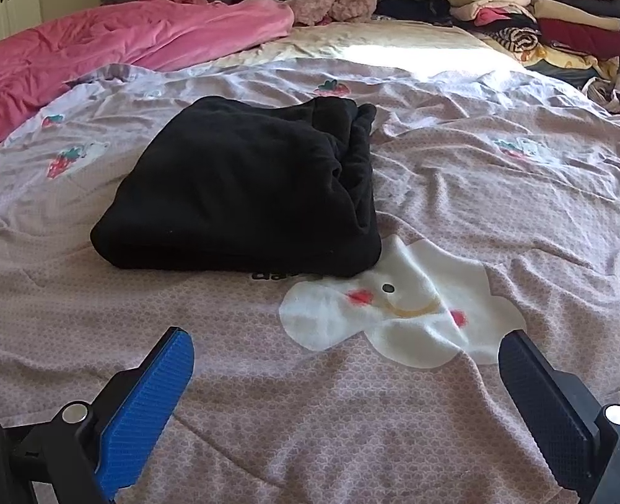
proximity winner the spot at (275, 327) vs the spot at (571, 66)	the spot at (275, 327)
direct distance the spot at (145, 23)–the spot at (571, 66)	67.2 inches
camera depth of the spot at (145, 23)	34.9 inches
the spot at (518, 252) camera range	9.5 inches
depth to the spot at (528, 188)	11.6 inches
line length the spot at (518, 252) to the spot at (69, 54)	42.2 inches
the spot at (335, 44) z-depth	39.1 inches
